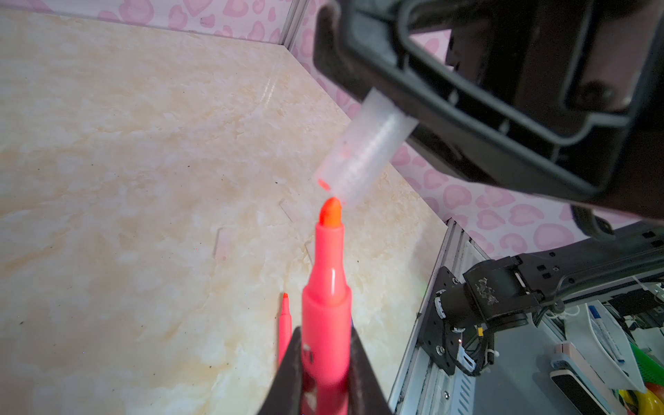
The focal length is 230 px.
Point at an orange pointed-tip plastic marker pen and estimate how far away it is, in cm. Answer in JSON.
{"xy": [326, 293], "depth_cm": 6.6}
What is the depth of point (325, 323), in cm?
6.6
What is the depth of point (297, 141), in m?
0.495
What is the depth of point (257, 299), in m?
0.282
